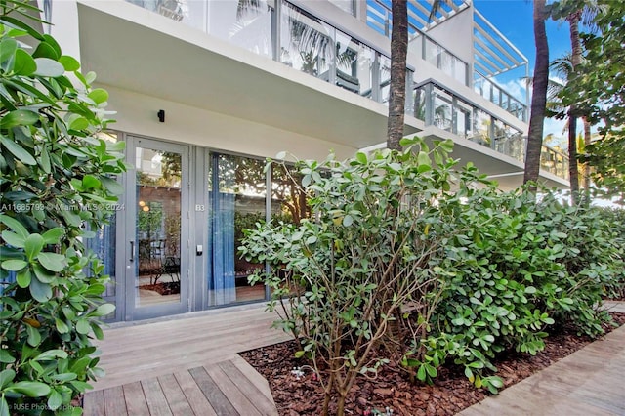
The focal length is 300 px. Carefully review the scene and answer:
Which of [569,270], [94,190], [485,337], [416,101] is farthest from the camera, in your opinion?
[416,101]

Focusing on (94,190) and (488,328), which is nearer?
(94,190)

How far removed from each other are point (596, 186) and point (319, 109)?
5.41m

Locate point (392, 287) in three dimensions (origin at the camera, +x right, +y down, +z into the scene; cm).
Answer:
(60, 60, 223)

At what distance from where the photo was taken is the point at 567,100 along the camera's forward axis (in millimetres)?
5879

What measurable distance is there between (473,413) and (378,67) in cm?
574

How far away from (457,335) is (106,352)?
11.7ft

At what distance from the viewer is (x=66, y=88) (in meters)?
1.06

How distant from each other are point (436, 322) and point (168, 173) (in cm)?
439

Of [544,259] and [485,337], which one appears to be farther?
[544,259]

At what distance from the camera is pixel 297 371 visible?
2674 millimetres

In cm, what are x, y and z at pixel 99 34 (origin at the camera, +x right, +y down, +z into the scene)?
(-236, -192, 328)

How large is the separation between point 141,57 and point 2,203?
3.47 metres

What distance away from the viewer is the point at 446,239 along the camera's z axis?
203 cm

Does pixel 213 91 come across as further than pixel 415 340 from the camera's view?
Yes

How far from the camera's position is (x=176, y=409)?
2.14 meters

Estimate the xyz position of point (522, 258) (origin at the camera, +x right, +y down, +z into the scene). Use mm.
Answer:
(1943, 464, 2736)

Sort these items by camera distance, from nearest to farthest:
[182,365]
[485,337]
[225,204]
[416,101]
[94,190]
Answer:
1. [94,190]
2. [485,337]
3. [182,365]
4. [225,204]
5. [416,101]

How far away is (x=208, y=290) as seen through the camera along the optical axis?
504cm

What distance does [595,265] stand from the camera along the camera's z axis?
347 cm

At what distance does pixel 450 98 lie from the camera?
736 cm

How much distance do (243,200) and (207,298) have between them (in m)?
1.82

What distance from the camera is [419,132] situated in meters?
6.60
